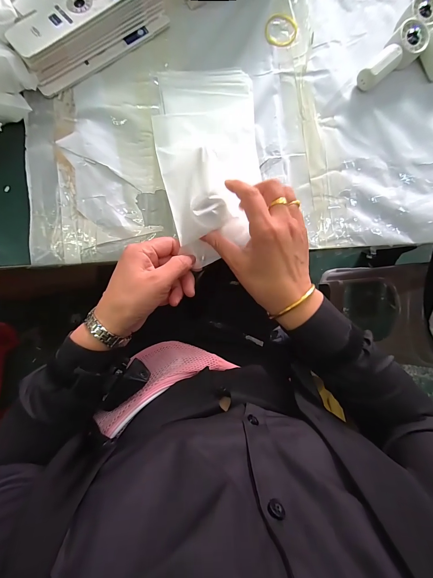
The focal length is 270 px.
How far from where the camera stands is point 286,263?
278 mm

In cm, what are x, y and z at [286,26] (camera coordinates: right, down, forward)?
(10.1, -38.1, 39.7)

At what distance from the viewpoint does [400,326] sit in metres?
0.766

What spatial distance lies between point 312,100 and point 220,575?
0.501m

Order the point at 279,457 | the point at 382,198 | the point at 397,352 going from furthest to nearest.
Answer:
the point at 397,352
the point at 382,198
the point at 279,457

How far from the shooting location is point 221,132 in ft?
1.207

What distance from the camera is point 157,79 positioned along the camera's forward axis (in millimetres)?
369

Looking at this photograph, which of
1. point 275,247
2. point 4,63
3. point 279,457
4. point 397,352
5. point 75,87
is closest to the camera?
point 279,457

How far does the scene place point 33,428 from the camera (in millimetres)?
275

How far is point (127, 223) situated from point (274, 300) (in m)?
0.208

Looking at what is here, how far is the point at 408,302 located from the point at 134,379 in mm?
745

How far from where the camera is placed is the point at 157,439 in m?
0.220

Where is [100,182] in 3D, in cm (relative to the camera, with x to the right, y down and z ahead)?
(-14.7, -13.5, 34.8)

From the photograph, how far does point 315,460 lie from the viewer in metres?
0.206

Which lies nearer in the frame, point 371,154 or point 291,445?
point 291,445

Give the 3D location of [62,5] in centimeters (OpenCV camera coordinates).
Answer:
(-18.1, -33.3, 32.2)

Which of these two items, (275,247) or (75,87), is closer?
(275,247)

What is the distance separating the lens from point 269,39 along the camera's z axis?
391 millimetres

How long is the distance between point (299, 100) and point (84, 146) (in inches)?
11.94

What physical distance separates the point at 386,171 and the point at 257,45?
0.258 m

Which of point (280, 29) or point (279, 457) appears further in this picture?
point (280, 29)

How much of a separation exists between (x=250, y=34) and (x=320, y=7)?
0.121m

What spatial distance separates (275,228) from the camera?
0.880ft
